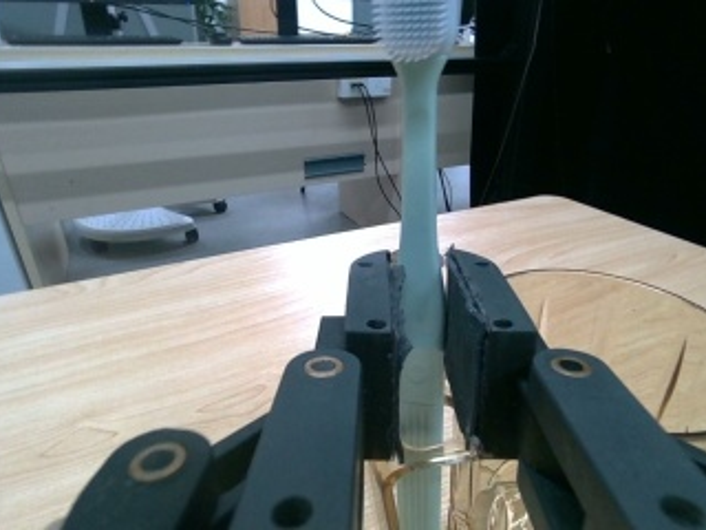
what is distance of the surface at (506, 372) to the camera Roughly 7.8cm
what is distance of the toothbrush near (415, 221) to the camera Roughly 11.4cm
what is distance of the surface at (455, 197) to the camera Roughly 181.3cm
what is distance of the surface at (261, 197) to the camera Roughly 246.8cm
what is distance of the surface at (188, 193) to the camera Roughly 144.4cm
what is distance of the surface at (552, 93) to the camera Roughly 135.1cm
